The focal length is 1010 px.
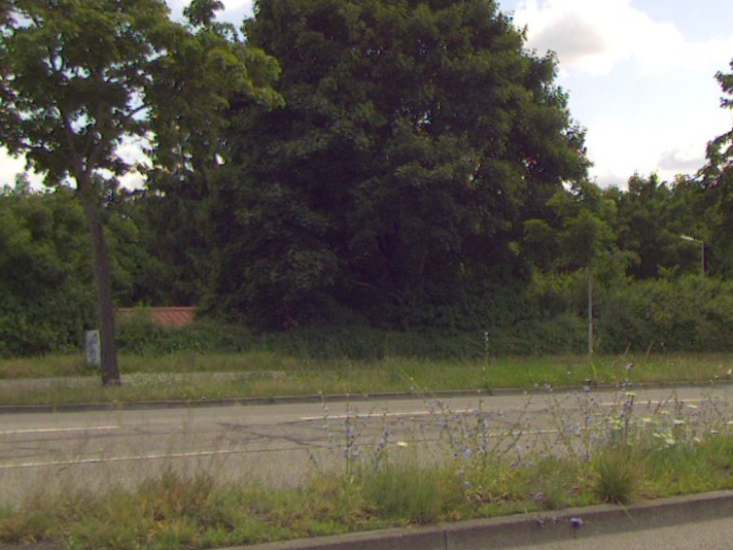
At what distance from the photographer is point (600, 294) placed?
3485 centimetres

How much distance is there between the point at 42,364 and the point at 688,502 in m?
19.7

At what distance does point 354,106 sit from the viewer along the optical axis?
27.9 m

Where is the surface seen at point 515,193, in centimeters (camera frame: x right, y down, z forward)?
(430, -228, 2958)

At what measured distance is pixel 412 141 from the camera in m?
27.5

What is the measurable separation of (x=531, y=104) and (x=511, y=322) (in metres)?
6.42

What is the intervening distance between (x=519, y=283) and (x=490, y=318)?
2.30m

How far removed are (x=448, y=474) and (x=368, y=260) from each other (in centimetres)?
2807

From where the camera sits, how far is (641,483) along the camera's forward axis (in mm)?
6985

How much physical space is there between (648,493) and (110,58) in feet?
49.4

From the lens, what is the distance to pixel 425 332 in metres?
29.7

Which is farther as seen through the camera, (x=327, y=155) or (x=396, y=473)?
(x=327, y=155)

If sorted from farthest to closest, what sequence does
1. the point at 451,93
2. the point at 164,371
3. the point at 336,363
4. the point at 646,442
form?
the point at 451,93 > the point at 336,363 > the point at 164,371 > the point at 646,442

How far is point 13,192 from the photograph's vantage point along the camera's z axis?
2620 centimetres

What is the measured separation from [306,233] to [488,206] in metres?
5.34

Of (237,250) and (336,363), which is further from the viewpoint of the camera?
(237,250)

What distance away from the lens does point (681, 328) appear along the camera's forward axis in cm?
3543

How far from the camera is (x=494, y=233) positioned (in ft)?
104

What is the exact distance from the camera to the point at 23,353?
2465 centimetres

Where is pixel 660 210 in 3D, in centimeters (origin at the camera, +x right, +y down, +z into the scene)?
(1529, -323, 5311)

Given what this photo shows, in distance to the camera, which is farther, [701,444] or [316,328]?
[316,328]

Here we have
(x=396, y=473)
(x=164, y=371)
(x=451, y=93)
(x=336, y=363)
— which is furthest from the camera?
(x=451, y=93)

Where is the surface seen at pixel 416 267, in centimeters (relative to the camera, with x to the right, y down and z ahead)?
(160, -23, 3259)
